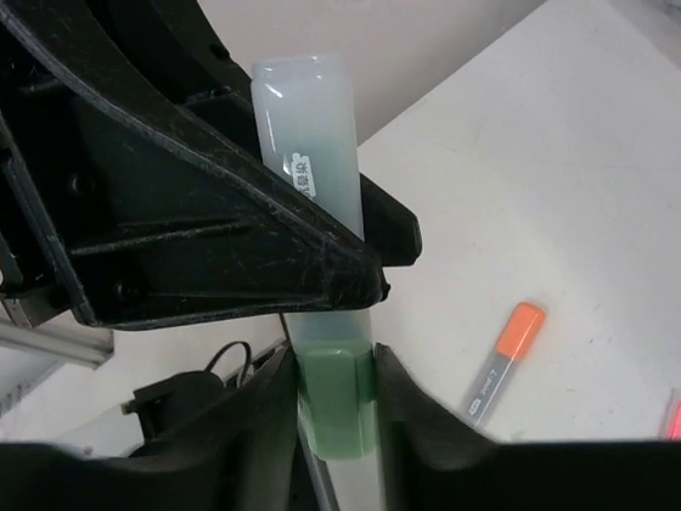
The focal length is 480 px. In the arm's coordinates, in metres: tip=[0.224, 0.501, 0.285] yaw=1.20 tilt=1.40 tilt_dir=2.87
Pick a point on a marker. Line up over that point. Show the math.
Marker: pixel (515, 341)
Spot straight below the gripper: (336, 357)
Error right in the picture ≈ 0.008 m
Error up in the picture ≈ 0.089 m
Picture right, in the arm's axes = (cos(yaw), sin(yaw)) = (cos(1.20), sin(1.20)) = (0.362, 0.932)
Picture up, in the arm's axes = (-sin(yaw), cos(yaw)) = (-0.932, 0.362)
Move = error right · picture right + error up · picture up = 0.008 · (0.362, 0.932) + 0.089 · (-0.932, 0.362) = (-0.080, 0.040) m
New position = tip + move = (0.224, 0.501) + (-0.080, 0.040) = (0.144, 0.541) m
Length of the move = √((-0.080)² + 0.040²) = 0.089 m
Lined up to begin with (within 0.02 m)? 0.089 ≥ 0.02, so no
